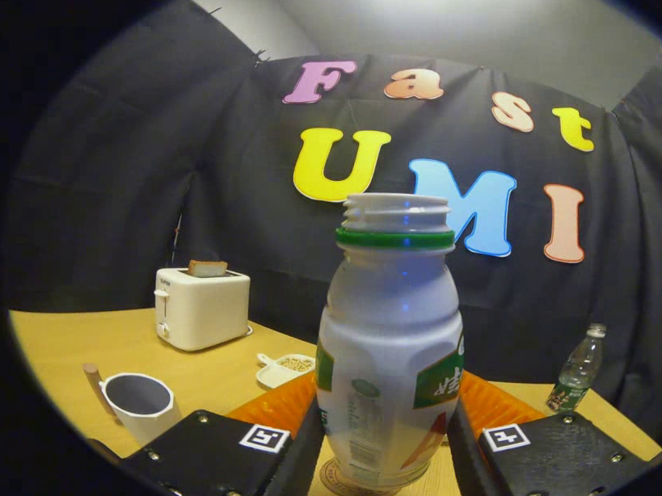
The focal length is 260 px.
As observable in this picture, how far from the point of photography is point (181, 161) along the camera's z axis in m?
1.21

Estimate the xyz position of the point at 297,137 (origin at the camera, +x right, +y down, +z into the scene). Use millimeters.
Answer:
(-156, -511, 995)

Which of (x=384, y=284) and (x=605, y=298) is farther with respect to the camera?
(x=605, y=298)

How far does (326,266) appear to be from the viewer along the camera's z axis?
0.83 meters

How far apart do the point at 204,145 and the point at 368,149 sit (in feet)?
3.24

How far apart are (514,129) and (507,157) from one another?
0.15m

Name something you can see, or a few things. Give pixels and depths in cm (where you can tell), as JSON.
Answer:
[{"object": "orange mat", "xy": [275, 408], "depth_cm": 9.1}, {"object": "white toaster", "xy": [202, 308], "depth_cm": 46.7}, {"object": "round brown coaster", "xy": [344, 486]}, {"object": "wooden table", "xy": [69, 338]}, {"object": "white cup", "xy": [140, 405]}, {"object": "clear water bottle", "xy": [577, 370]}]

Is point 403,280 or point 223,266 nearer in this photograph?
point 403,280

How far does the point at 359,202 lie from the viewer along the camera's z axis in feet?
0.26

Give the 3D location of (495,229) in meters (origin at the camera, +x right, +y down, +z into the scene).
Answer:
(0.467, -0.070, 0.654)

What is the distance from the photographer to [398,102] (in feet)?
2.76

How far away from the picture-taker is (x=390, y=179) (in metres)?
0.80

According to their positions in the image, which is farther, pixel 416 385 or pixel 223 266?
pixel 223 266

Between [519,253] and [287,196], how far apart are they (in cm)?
80.0

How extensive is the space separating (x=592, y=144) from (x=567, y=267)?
0.59 m

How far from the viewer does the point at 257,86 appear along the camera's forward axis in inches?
47.27

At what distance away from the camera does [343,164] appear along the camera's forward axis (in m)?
0.88

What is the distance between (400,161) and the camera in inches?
31.35
